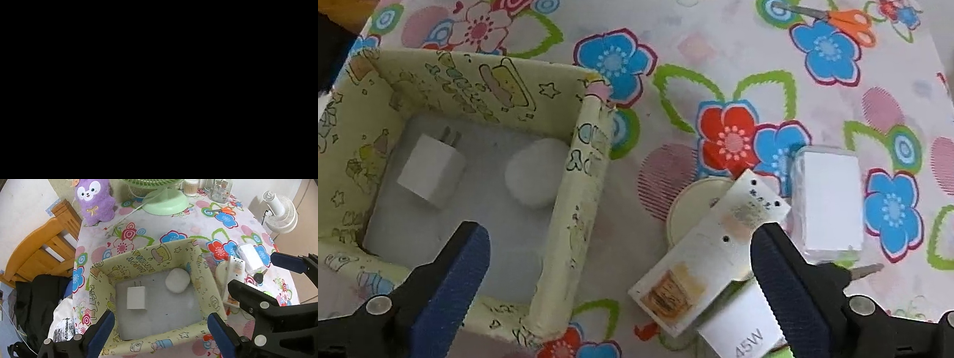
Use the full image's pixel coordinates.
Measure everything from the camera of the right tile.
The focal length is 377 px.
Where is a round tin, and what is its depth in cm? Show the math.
Position in the image: (691, 207)
Edges: (665, 233), (716, 178)
Apparent span = sqrt((716 - 665)**2 + (233 - 178)**2) = 75 px
Actual span ~ 5.6 cm
Distance from the camera = focal length * actual span / apparent span = 377 * 5.6 / 75 = 28.1 cm
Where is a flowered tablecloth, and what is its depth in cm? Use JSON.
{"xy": [745, 50], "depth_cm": 34.0}
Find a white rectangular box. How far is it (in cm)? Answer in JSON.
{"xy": [829, 201], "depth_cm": 24.2}
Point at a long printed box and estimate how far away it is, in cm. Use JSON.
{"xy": [708, 252], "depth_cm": 23.1}
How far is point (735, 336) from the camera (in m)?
0.208
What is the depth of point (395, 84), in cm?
26.5
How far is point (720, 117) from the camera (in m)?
0.308
